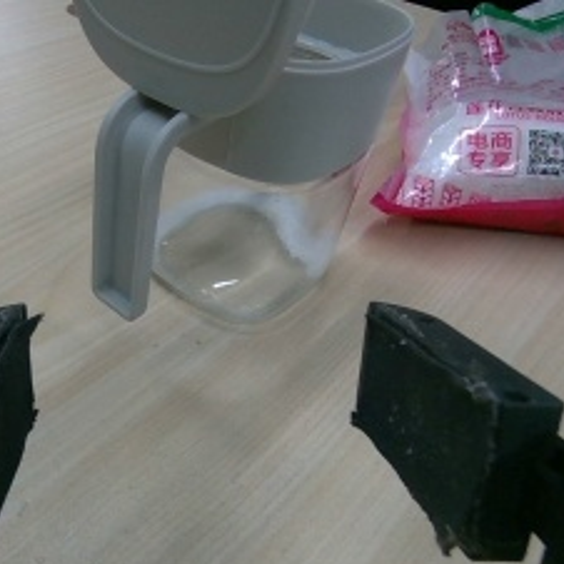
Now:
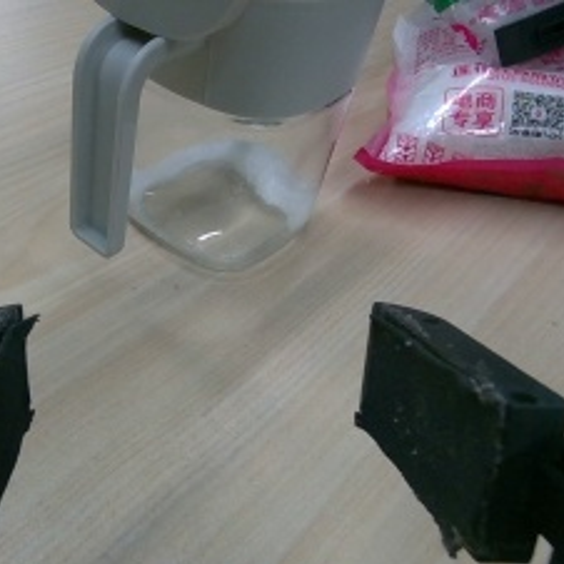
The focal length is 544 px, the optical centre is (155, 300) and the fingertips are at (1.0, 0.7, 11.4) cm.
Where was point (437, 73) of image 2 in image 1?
[451, 111]
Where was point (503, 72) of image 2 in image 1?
[517, 110]
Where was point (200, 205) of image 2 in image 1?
[219, 254]
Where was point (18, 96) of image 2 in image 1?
[32, 139]
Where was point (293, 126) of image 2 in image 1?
[312, 188]
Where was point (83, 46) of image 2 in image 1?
[106, 117]
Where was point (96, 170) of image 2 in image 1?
[119, 238]
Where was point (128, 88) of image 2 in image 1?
[152, 164]
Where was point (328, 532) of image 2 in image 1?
out of view
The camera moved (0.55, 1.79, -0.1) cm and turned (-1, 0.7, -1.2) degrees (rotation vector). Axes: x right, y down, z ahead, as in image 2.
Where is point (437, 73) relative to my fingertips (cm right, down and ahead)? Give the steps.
Same point in image 1: (451, 111)
Lens distortion: small
Corrected for the turn = (451, 111) rotated by (1, -0.7, 1.2) degrees = (448, 108)
Shift in y = 108 - 73 = 35 px
Pixels from centre = 108 - 300 = -192 px
Depth = (focal length * move down - pixels from centre * move ahead) / shift = (544 * 1.79 - (-192) * (-0.1)) / 35 = (973.76 - 19.2) / 35 = 954.56 / 35 = 27.3 cm
Right of the camera ≈ 14.4 cm
Down from the camera ≈ -11.5 cm
From the fingertips = (right, down, depth) - fingertips = (14.4, -11.5, 27.3) - (1.0, 0.7, 11.4) = (13.4, -12.2, 15.9) cm
If I closed now, would that point be between the fingertips? no
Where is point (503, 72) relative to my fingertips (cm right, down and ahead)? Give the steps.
Same point in image 1: (517, 110)
Lens distortion: small
Corrected for the turn = (517, 110) rotated by (1, -0.7, 1.2) degrees = (514, 108)
Shift in y = 108 - 72 = 36 px
Pixels from centre = 108 - 300 = -192 px
Depth = (focal length * move down - pixels from centre * move ahead) / shift = (544 * 1.79 - (-192) * (-0.1)) / 36 = (973.76 - 19.2) / 36 = 954.56 / 36 = 26.5 cm
Right of the camera ≈ 17.2 cm
Down from the camera ≈ -11.2 cm
From the fingertips = (right, down, depth) - fingertips = (17.2, -11.2, 26.5) - (1.0, 0.7, 11.4) = (16.2, -11.9, 15.1) cm
If I closed now, would that point be between the fingertips? no
